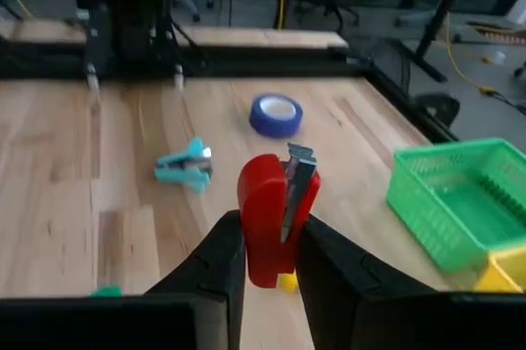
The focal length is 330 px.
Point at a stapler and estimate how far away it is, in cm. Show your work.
Position in the image: (185, 167)
Endpoints: (180, 182), (193, 138)
Span in pixels = √((193 − 180)² + (182 − 138)²) = 46 px
Physical span ≈ 4.7 cm
Distance from the camera = focal length × physical span / span in pixels = 330 × 4.7 / 46 = 33.7 cm
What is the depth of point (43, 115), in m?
0.36
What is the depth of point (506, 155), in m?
0.35
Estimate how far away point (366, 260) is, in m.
0.07
